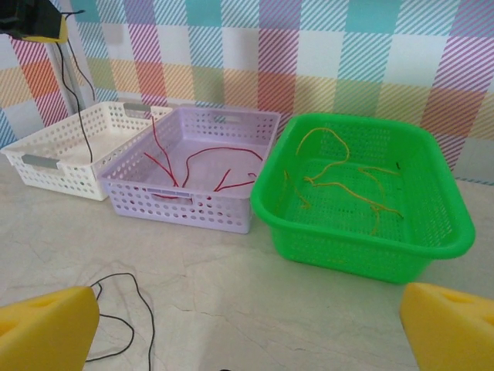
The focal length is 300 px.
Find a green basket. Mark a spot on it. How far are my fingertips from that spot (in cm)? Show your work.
Where the fingertips would meet: at (248, 301), depth ≈ 9.3 cm
Green basket: at (363, 259), depth ≈ 36.5 cm
Forward = object depth − fingertip depth = 36.5 − 9.3 = 27.2 cm
Right of the fingertips ≈ 14.3 cm
Down from the fingertips ≈ 5.3 cm
Total distance = √(forward² + right² + down²) = √(27.2² + 14.3² + 5.3²) = 31.2 cm
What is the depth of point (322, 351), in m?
0.327
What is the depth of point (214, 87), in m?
0.747
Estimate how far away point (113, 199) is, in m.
0.494
